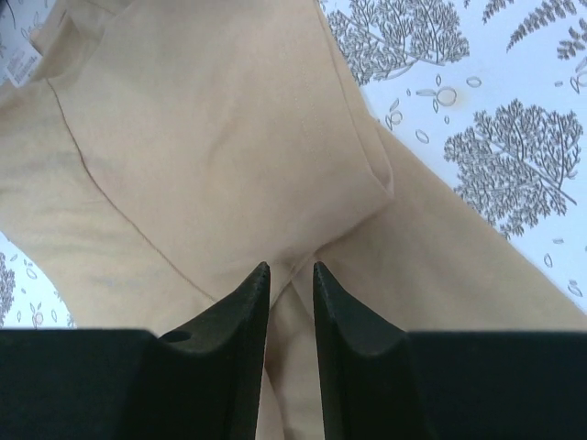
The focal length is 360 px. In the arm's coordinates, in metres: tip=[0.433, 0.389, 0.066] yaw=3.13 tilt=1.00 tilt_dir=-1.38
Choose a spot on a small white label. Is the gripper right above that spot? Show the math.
Small white label: pixel (18, 57)
Where the gripper would land: (313, 268)
Offset right in the picture ≈ -0.228 m
Offset up in the picture ≈ 0.155 m
Picture right, in the arm's axes = (cos(yaw), sin(yaw)) = (cos(3.13), sin(3.13)) = (-1.000, 0.012)
Picture up, in the arm's axes = (-sin(yaw), cos(yaw)) = (-0.012, -1.000)
Move = offset right × picture right + offset up × picture up = -0.228 × (-1.000, 0.012) + 0.155 × (-0.012, -1.000) = (0.226, -0.158) m
New position = tip + move = (0.433, 0.389) + (0.226, -0.158) = (0.659, 0.231) m
Length of the move = √(0.226² + (-0.158)²) = 0.276 m
Lined up (within 0.02 m)? 0.276 ≥ 0.02, so no
